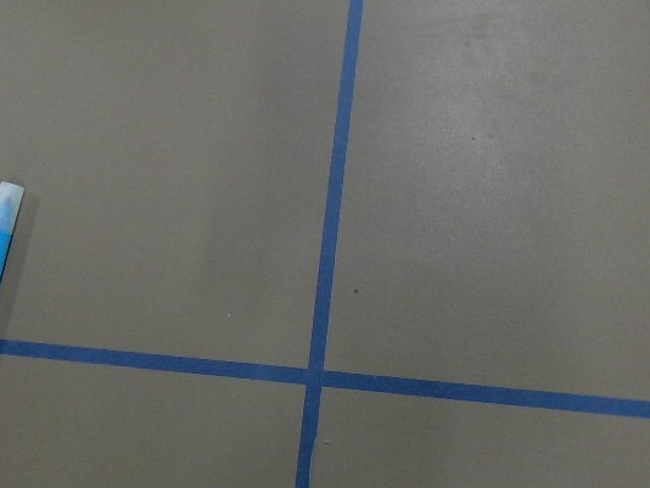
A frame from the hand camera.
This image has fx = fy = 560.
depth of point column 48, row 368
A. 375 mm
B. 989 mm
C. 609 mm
A
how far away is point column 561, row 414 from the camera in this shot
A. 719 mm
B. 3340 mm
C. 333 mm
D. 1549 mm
C
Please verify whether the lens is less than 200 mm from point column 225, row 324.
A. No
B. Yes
A
